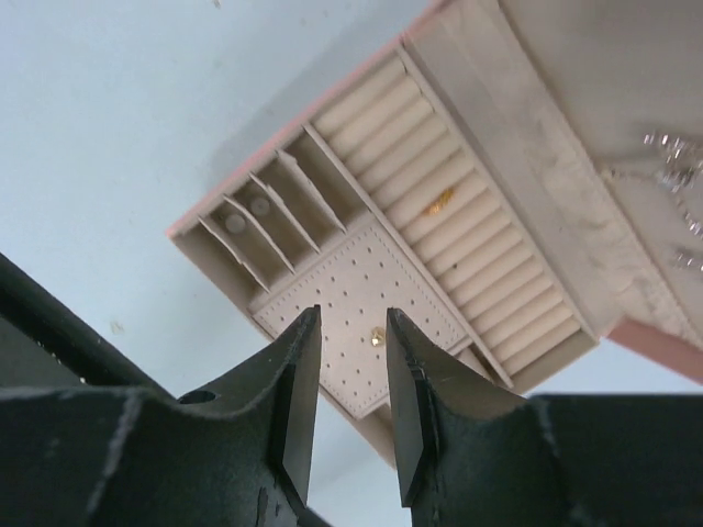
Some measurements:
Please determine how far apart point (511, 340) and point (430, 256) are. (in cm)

8.5 cm

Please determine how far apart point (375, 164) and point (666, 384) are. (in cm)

35.2 cm

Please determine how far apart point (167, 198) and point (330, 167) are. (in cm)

14.3 cm

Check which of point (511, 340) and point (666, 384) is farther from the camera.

point (666, 384)

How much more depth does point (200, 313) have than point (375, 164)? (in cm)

10.0 cm

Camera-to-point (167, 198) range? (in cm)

31.8 cm

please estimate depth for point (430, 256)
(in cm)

26.8 cm

